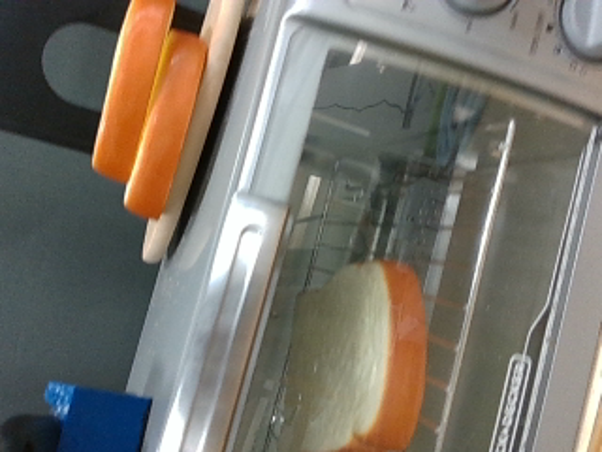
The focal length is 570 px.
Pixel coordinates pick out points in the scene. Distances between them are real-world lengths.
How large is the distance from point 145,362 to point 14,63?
0.725ft

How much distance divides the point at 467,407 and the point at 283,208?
0.150 m

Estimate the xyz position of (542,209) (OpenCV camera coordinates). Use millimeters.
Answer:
(118, -8, 294)

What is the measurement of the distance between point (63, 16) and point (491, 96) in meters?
0.292

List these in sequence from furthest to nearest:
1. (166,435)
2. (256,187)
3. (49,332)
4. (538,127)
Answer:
(49,332)
(538,127)
(256,187)
(166,435)

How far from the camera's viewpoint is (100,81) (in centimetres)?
51.2

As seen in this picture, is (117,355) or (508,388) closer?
(508,388)

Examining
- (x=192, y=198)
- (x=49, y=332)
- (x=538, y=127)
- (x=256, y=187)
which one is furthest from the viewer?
(x=49, y=332)

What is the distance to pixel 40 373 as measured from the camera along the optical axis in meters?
0.559

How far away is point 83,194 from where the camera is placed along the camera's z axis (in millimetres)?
527

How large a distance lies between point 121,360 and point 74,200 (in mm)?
168

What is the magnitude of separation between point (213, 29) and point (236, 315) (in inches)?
7.03

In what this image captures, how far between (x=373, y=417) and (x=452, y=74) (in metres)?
0.162

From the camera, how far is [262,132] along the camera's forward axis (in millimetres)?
249

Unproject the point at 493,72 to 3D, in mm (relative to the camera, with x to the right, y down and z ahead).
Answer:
(81, -68, 257)

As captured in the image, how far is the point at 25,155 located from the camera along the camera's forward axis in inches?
19.93

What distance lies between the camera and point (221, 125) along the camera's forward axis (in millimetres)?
318

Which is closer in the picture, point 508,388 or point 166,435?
point 166,435

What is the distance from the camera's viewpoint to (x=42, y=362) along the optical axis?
1.829 feet

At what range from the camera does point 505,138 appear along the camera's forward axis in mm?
290

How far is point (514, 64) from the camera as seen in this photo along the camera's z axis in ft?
0.846

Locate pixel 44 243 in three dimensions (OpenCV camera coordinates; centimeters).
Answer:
(-24.4, 1.7, 53.0)

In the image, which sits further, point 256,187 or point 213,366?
point 256,187
